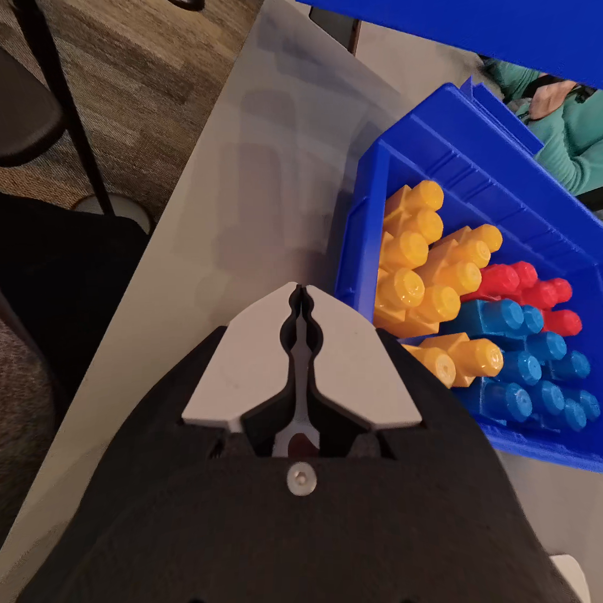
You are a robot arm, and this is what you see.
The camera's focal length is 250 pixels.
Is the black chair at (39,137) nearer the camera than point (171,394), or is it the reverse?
point (171,394)
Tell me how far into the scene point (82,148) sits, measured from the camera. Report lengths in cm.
55.9
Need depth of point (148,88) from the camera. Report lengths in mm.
1045
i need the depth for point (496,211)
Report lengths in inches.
9.1
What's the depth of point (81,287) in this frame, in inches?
9.1
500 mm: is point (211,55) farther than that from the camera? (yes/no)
Yes
